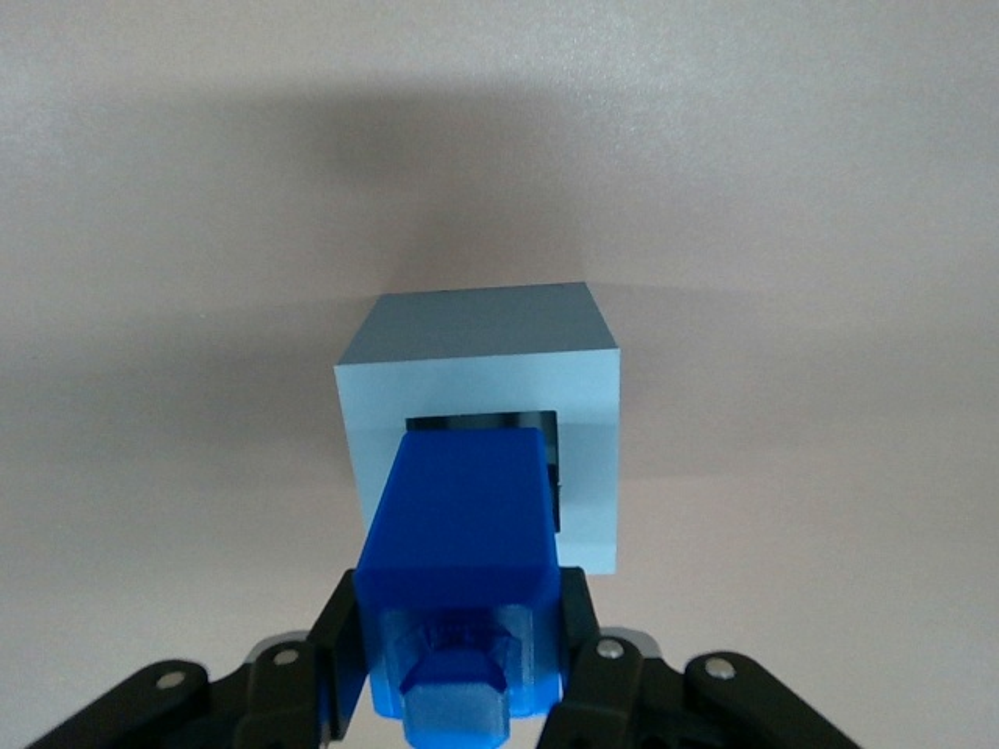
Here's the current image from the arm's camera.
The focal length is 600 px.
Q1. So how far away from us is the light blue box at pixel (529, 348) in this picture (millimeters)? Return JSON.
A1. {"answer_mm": 194}

